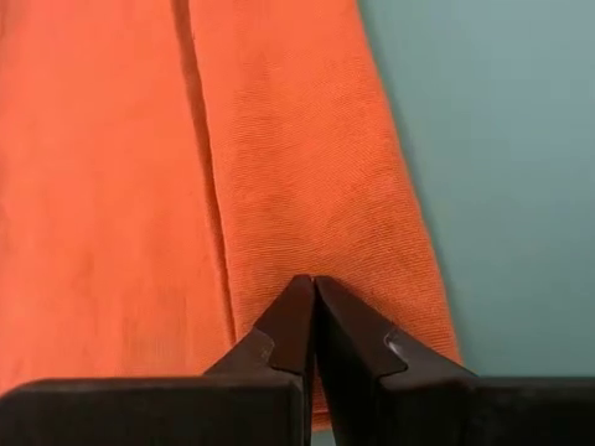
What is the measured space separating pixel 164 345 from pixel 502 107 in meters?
0.115

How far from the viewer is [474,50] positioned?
0.116 m

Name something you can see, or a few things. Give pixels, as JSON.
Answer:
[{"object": "folded band", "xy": [309, 291]}]

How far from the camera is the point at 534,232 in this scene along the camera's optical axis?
95 mm

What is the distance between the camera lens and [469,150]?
107mm

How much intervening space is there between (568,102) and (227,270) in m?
0.098

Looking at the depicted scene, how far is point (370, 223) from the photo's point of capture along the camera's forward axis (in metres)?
0.105

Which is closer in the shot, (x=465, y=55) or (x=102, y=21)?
(x=465, y=55)

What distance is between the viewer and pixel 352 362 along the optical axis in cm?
7.1

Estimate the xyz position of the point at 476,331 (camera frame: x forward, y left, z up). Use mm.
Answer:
(93, -40, -25)

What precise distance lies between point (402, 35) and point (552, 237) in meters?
0.074

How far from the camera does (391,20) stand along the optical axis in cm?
13.0

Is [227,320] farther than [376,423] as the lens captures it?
Yes

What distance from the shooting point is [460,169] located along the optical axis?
4.16 inches

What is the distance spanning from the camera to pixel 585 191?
0.094 metres

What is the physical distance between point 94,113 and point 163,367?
0.102 meters

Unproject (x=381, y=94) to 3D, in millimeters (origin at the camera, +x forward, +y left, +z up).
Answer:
(118, -24, 37)
